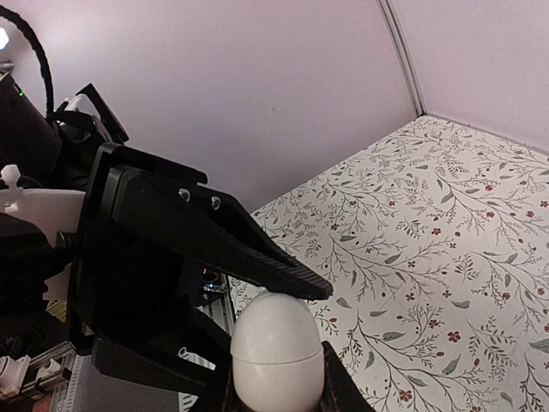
depth of the white charging case at (275,353) (cm): 6.0
real distance the surface at (328,287) to the surface at (67,64) (cm): 80.5
depth of the surface at (371,33) (cm): 72.1
the surface at (67,64) depth value (cm): 55.1
the surface at (504,109) depth value (cm): 50.7
which farther the surface at (109,370) vs the surface at (73,372): surface at (73,372)
